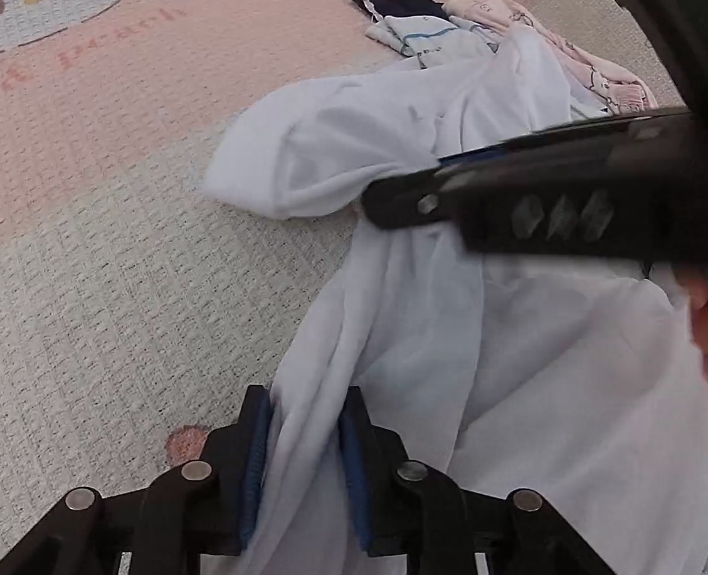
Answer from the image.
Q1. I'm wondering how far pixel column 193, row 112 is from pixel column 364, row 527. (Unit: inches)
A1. 7.9

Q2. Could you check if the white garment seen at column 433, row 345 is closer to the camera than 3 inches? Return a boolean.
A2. False

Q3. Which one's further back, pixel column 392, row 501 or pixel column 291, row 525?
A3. pixel column 291, row 525

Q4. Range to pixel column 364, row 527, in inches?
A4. 2.8

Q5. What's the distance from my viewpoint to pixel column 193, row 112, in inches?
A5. 7.1

